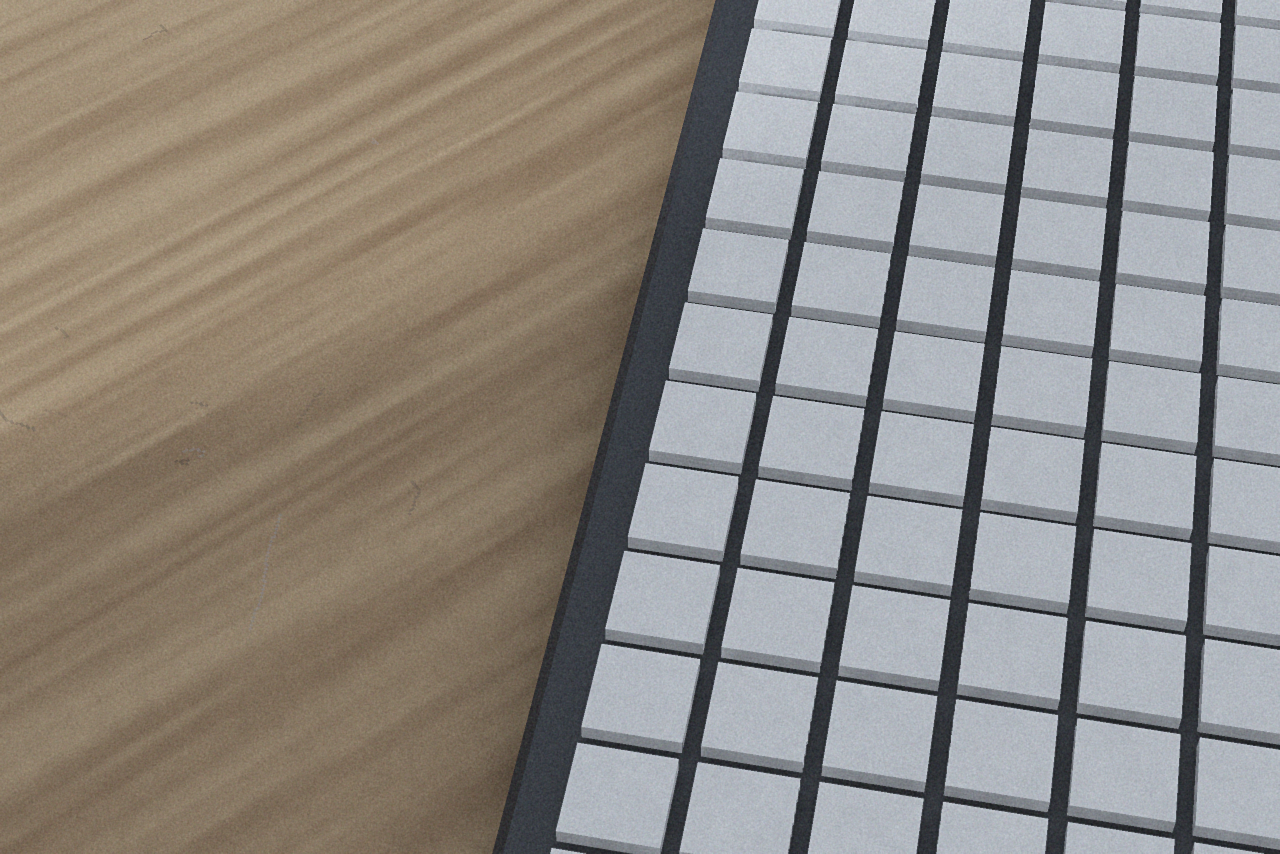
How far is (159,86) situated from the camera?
1.642 ft

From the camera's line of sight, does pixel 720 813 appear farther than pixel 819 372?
No

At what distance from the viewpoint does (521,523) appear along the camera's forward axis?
1.402 feet

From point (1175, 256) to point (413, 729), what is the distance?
164 mm

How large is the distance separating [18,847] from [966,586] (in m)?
0.158

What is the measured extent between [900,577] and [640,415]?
0.057 meters

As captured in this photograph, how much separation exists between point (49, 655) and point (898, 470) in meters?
0.147

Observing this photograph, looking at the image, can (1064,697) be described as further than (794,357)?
No

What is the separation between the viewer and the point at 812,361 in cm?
42.9

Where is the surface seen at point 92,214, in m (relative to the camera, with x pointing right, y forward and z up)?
(-0.107, 0.477, 0.042)

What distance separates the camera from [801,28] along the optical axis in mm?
488

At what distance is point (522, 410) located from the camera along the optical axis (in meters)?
0.444

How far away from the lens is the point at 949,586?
39.8 centimetres

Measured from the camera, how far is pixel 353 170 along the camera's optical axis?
0.484m

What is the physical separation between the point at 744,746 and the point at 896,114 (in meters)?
0.147

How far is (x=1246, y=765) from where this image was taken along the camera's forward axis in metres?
0.375

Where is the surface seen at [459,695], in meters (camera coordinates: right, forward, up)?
(-0.030, 0.404, -0.045)

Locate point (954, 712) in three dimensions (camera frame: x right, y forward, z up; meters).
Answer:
(0.049, 0.383, -0.045)

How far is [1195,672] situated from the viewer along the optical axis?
390 millimetres

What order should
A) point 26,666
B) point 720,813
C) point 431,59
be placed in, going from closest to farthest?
1. point 720,813
2. point 26,666
3. point 431,59

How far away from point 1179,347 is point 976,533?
2.18 inches

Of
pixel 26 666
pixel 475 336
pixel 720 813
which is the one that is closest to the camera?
pixel 720 813

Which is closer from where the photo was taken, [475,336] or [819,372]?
[819,372]
